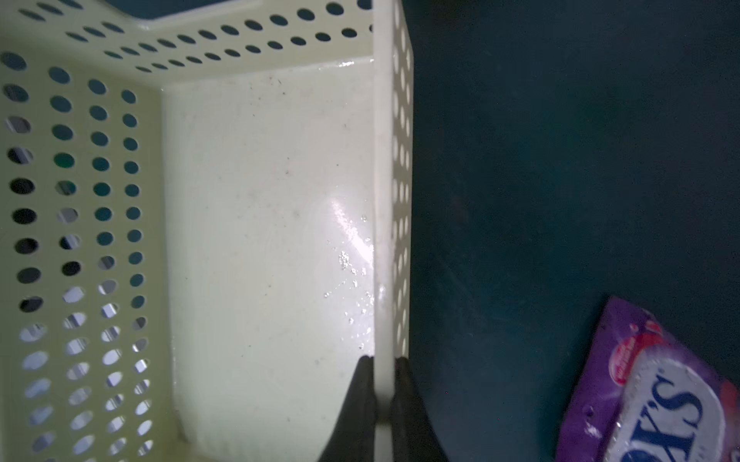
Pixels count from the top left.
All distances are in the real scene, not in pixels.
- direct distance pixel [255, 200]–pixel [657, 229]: 266 mm
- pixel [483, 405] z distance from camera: 176 mm
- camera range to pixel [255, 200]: 192 mm
